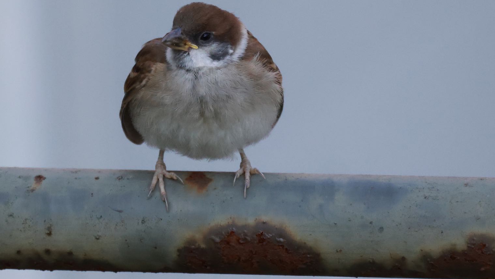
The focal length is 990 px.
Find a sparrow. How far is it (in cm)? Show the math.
Pixel: (202, 92)
Edge pixels: (148, 195), (240, 22)
Size in the image = √((240 − 148)² + (195 − 22)²) = 196 px
Real size ≈ 8.4 cm
Depth = focal length × real size ÷ size in the image = 990 × 8.4 ÷ 196 = 42.4 cm
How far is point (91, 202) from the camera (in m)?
0.306
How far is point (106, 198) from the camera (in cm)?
30.7
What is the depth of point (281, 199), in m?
0.305
